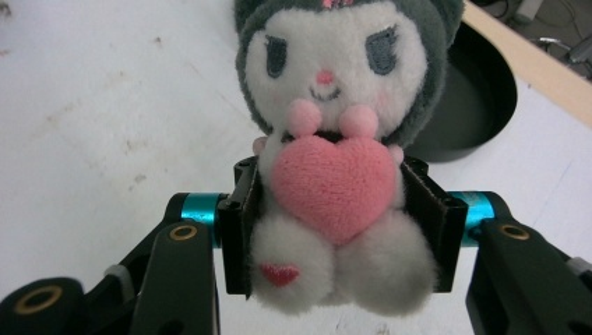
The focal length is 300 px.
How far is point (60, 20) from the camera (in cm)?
30.1
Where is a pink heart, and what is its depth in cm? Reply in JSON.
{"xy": [335, 187], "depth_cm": 7.4}
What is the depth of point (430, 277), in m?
0.076
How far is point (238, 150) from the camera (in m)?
0.261
